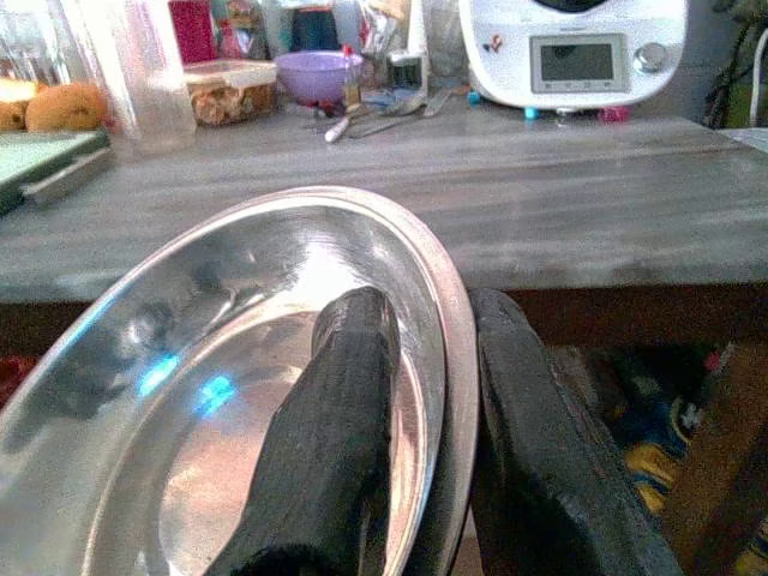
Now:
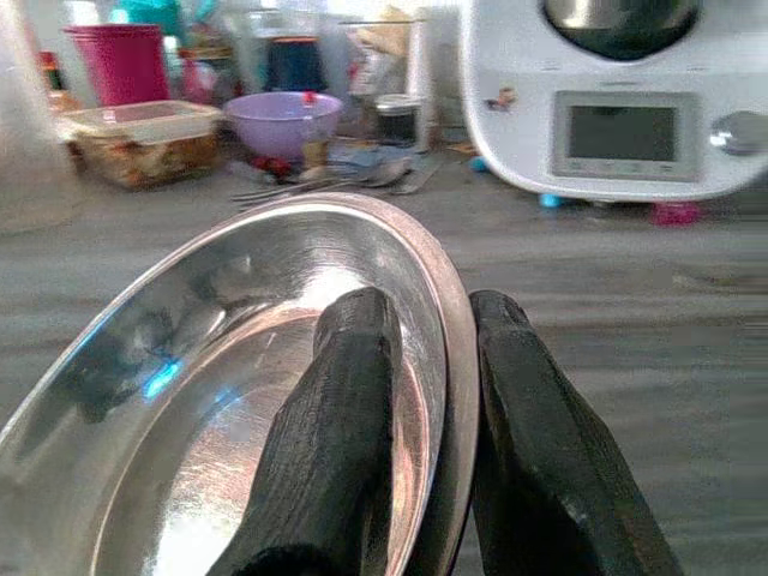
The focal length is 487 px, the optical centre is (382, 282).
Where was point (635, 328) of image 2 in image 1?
[597, 163]
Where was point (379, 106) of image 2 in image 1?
[391, 58]
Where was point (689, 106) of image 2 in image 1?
[618, 41]
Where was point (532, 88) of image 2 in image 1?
[513, 34]
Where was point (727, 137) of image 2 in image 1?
[645, 60]
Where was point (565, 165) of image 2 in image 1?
[540, 86]
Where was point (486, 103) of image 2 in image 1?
[483, 46]
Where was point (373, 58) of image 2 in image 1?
[381, 21]
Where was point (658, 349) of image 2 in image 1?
[611, 170]
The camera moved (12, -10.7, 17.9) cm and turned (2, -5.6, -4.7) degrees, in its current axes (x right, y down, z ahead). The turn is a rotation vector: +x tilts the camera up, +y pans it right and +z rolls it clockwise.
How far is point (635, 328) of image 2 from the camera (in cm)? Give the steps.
Same point in image 1: (597, 163)
Lens distortion: small
Without the rotation = (597, 163) rotated by (-2, 5.6, 4.7) degrees = (664, 196)
Shift in y = 196 - 328 = -132 px
Pixels from centre = 196 - 282 = -86 px
Depth = (focal length · move down - pixels from centre · move ahead) / shift = (487 · (-10.7) - (-86) · 17.9) / (-132) = (-5210.9 - (-1539.4)) / (-132) = -3671.5 / (-132) = 27.8 cm
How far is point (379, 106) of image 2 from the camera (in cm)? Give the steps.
Same point in image 1: (391, 58)
Lens distortion: small
Without the rotation = (391, 58) rotated by (-2, 5.6, 4.7) degrees = (456, 80)
Shift in x = 456 - 379 = 77 px
Pixels from centre = 456 - 382 = 74 px
Depth = (focal length · move right - pixels from centre · move ahead) / shift = (487 · 12 - 74 · 17.9) / 77 = (5844 - 1324.6) / 77 = 4519.4 / 77 = 58.7 cm
